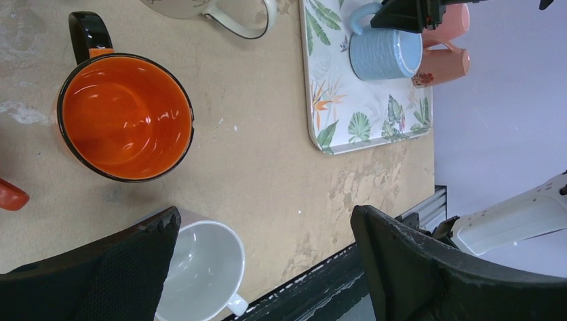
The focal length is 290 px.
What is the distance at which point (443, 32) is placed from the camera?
0.59m

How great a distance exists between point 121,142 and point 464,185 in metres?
0.84

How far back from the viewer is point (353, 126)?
51.6 centimetres

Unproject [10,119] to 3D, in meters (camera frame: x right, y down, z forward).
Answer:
(-0.208, -0.031, 0.223)

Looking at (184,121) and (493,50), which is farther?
(493,50)

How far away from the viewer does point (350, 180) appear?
52.4cm

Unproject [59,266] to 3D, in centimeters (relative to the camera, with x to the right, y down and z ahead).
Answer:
(-6.0, 2.8, 7.7)

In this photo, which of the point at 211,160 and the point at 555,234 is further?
the point at 555,234

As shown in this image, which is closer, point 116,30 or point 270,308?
point 116,30

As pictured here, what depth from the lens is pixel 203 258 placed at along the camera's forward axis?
309 mm

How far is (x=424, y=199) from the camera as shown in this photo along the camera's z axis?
2.477 ft

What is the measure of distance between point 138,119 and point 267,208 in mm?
197

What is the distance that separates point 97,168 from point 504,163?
2.790 ft

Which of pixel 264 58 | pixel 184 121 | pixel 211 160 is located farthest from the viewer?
pixel 264 58

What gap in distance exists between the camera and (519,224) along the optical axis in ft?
1.38

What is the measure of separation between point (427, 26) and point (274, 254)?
1.221 ft

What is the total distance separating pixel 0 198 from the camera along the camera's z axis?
18.5 centimetres

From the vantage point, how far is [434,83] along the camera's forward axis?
645mm

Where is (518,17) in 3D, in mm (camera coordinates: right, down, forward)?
(528, -321, 643)

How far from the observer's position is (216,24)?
13.18 inches

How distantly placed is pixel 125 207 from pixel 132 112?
0.295 ft

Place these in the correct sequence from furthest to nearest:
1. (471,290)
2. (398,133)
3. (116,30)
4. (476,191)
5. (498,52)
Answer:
1. (476,191)
2. (498,52)
3. (398,133)
4. (116,30)
5. (471,290)
